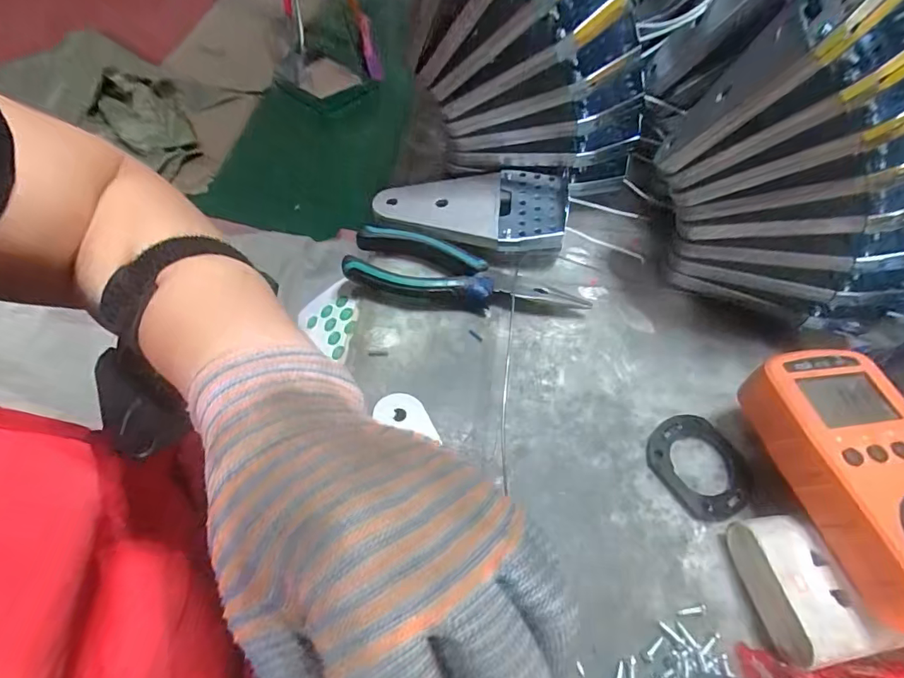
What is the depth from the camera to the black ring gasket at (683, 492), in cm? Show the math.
Edges: (661, 421), (739, 512)
True size across the line of sight ~ 6.8 cm
Size in the image = sqrt((739 - 661)**2 + (512 - 421)**2) = 120 px
Focal length ~ 480 px
Distance = focal length * true size / size in the image = 480 * 6.8 / 120 = 27.2 cm
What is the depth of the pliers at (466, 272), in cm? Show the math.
Edges: (343, 257), (591, 305)
True size across the line of sight ~ 16.8 cm
Size in the image = sqrt((591 - 343)**2 + (305 - 257)**2) = 253 px
Distance = focal length * true size / size in the image = 480 * 16.8 / 253 = 31.9 cm
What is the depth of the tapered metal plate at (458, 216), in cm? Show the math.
Edges: (371, 210), (568, 210)
True size across the line of sight ~ 14.4 cm
Size in the image = 568 - 371 = 197 px
Distance = focal length * true size / size in the image = 480 * 14.4 / 197 = 35.1 cm
